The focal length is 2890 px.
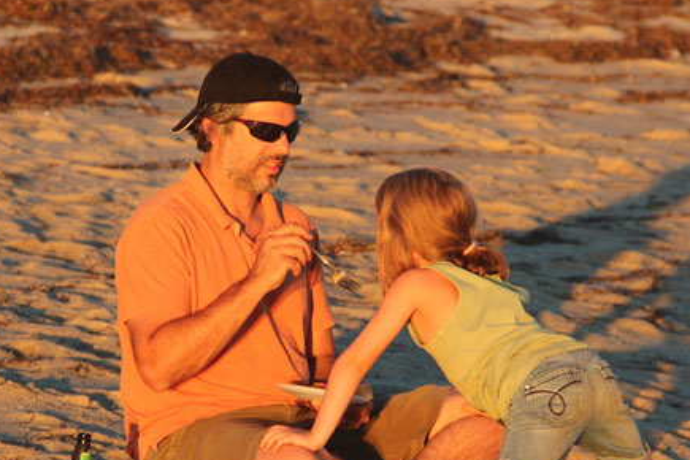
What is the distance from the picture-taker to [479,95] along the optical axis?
22.5 meters

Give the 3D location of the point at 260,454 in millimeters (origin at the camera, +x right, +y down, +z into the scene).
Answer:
(-245, 653, 8410)

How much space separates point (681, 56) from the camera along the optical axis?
85.9ft

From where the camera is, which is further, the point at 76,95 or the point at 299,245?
the point at 76,95

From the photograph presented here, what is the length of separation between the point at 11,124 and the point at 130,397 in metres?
9.47

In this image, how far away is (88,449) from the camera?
859 cm

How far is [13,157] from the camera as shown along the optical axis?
1757 cm

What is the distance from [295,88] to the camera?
930 centimetres

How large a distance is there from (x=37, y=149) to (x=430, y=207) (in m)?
9.75

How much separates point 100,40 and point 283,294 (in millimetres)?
12623

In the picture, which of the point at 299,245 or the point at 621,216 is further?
the point at 621,216

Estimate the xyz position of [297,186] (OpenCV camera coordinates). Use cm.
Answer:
(-29, -27, 1765)

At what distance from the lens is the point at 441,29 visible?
25.3m

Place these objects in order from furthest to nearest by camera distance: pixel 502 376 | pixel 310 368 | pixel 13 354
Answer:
1. pixel 13 354
2. pixel 310 368
3. pixel 502 376

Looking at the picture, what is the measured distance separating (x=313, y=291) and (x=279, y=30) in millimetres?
13961

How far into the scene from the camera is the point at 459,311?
8.37 metres

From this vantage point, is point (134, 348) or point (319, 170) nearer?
point (134, 348)

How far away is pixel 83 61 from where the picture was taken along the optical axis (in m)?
21.0

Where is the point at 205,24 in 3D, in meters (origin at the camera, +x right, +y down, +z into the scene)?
(-1.12, -1.65, 23.32)

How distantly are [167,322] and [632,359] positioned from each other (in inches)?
206

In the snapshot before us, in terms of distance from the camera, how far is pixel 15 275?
14.1 meters

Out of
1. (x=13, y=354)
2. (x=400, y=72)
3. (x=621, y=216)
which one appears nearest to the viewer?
(x=13, y=354)

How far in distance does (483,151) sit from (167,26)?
4158 mm
